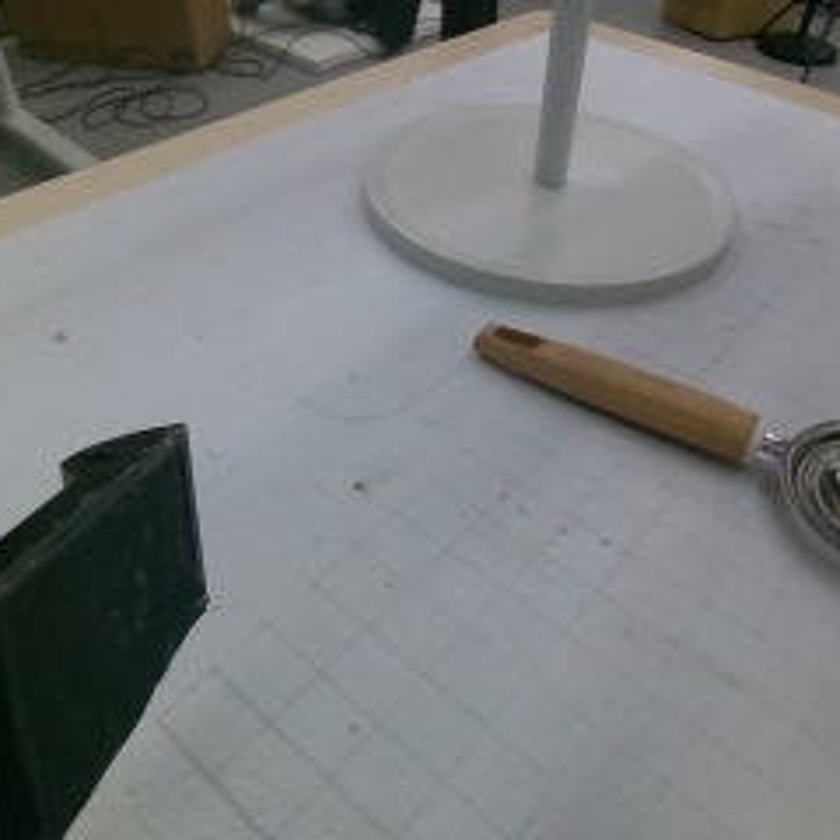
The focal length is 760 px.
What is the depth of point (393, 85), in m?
0.539
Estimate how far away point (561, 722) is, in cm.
21.7
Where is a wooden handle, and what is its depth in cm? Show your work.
Pixel: (607, 383)
Edge pixels: (481, 332), (757, 443)
Size in the image = sqrt((757 - 481)^2 + (443 - 332)^2) = 297 px
Physical size: about 11.8 cm
Depth = focal length * physical size / size in the image = 760 * 11.8 / 297 = 30.2 cm
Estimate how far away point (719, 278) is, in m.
0.388
